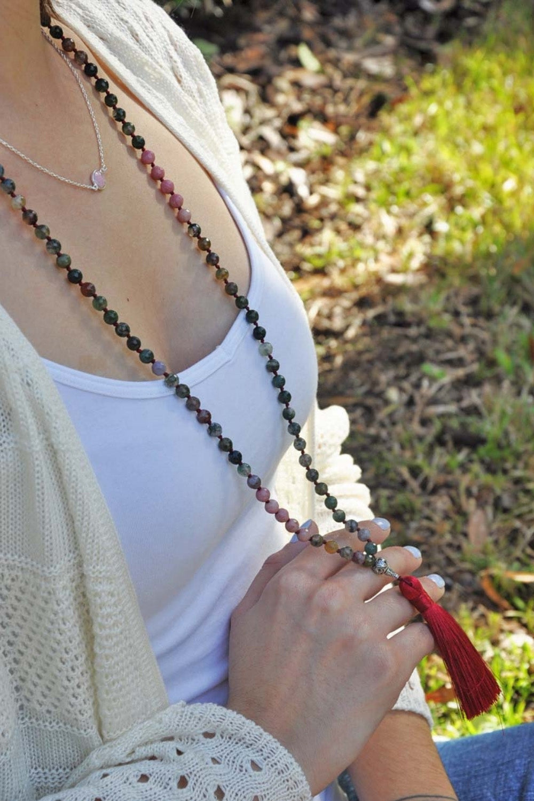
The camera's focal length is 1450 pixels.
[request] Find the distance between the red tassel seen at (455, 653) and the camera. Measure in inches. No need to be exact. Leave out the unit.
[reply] 28
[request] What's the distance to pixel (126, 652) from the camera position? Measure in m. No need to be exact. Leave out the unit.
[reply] 0.67
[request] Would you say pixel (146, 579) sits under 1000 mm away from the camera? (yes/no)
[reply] Yes.
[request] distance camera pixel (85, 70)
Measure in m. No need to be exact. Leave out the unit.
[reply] 0.76
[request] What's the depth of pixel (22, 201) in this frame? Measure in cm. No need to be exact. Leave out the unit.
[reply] 68
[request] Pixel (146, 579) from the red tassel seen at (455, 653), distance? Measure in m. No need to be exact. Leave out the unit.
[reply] 0.16
